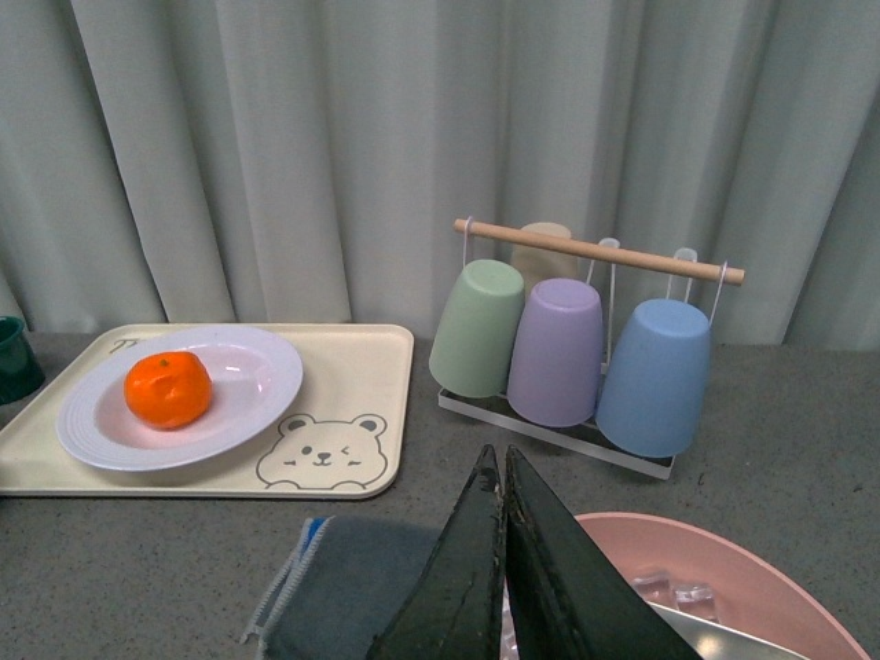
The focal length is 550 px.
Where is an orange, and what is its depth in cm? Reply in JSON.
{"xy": [169, 389], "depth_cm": 50.4}
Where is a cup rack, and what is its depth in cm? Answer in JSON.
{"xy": [616, 253], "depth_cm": 47.9}
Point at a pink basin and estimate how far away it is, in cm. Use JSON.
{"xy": [715, 579], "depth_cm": 30.5}
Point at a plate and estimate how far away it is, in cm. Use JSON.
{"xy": [255, 378], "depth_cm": 59.1}
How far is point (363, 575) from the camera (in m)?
0.378
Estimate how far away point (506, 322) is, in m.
0.450
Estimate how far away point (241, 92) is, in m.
0.510
